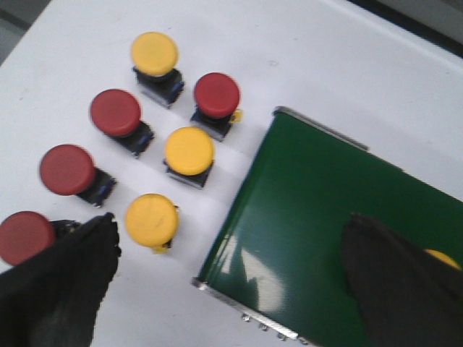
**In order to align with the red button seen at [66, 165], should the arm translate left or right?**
left

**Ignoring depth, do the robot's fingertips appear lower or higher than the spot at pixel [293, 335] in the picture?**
higher

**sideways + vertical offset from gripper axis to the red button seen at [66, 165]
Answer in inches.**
left 4.6in, down 0.9in

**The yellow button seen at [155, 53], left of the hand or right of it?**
left

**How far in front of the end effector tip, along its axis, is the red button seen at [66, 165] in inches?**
5.7in

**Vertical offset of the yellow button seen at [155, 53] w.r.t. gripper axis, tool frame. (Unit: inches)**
up 2.0in

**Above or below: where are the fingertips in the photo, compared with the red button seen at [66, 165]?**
below

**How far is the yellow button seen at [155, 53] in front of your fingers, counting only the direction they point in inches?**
8.1in

